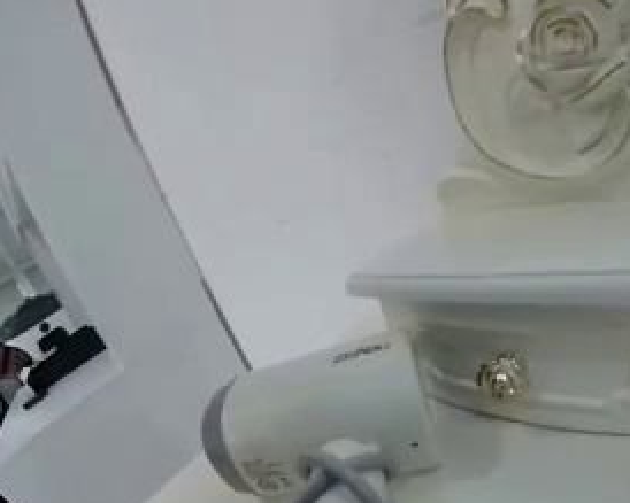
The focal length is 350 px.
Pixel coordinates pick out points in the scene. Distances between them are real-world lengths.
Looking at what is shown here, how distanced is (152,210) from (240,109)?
374 mm

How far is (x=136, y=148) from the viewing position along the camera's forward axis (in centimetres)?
72.9

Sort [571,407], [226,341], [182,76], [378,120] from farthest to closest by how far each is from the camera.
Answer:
[226,341] → [182,76] → [378,120] → [571,407]

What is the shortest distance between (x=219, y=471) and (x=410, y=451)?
9.8 cm

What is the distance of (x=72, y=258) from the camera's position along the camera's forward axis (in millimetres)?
625

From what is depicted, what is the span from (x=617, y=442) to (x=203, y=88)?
589 mm

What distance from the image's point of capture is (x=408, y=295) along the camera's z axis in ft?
0.551

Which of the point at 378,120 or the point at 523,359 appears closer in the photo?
the point at 523,359

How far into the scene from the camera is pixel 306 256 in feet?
1.610

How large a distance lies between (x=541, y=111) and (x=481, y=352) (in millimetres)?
155

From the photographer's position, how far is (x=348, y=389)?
0.451ft

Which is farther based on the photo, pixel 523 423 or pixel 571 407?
pixel 523 423

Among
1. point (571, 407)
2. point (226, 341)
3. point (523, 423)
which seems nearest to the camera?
point (571, 407)

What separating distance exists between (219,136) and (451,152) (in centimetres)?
34.6

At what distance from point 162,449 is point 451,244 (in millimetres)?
781

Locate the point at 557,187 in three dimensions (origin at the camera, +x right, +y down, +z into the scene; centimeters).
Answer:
(15.2, -5.1, 20.4)

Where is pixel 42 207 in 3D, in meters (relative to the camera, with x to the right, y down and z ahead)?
(-0.505, -0.117, 0.600)

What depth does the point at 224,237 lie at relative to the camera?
637 mm

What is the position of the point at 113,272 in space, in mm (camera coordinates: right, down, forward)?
(-405, 20, 673)

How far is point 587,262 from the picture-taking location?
12.1cm

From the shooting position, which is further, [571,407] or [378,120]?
[378,120]

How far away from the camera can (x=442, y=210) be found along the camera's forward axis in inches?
10.82

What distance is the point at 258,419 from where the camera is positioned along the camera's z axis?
0.478ft
